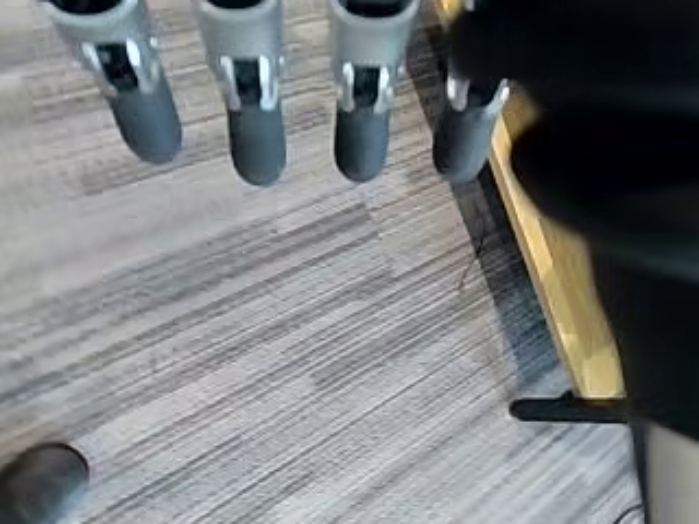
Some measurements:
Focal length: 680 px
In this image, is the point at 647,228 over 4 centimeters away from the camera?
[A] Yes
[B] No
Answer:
A
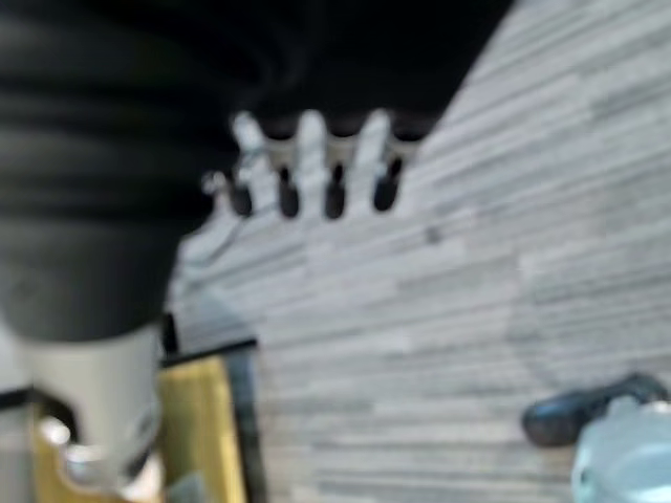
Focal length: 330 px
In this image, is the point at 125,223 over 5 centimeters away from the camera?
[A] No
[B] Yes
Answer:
B
